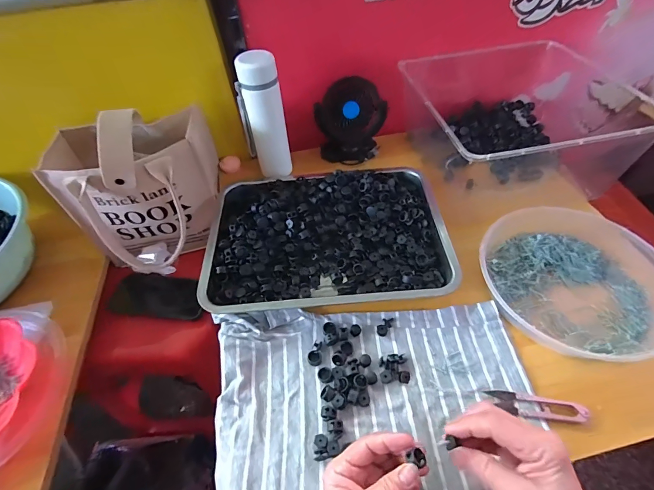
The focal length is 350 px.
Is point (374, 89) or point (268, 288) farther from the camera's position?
point (374, 89)

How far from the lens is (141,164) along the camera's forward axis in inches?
19.29

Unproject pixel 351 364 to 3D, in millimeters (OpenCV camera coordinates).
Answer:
(29, 143, 422)

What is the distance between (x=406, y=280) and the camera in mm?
473

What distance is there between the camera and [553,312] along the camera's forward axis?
44.9 centimetres

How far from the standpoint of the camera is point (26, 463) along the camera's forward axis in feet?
1.375

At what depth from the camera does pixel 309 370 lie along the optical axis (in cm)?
42.8

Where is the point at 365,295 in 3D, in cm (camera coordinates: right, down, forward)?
(5.1, 6.6, 46.4)

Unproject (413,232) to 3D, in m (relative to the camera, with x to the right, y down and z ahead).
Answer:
(0.132, -0.019, 0.539)

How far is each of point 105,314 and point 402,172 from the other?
22.08 inches

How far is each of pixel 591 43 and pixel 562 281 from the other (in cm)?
49.8

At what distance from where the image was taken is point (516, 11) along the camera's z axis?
59.3 centimetres

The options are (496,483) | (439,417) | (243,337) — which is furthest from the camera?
(243,337)

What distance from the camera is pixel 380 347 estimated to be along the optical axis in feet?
1.440

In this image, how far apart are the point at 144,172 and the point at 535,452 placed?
0.546 m

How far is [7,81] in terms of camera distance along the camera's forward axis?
119.0 centimetres

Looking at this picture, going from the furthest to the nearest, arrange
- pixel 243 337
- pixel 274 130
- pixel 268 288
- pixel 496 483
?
pixel 274 130, pixel 268 288, pixel 243 337, pixel 496 483

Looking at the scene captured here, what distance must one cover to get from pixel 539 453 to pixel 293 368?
0.848ft

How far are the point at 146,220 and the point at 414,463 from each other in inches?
20.04

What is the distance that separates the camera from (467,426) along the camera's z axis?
0.305m

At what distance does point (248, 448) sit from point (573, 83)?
87.6 centimetres

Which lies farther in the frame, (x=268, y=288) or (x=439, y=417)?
(x=268, y=288)

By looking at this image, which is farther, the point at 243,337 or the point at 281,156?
the point at 281,156
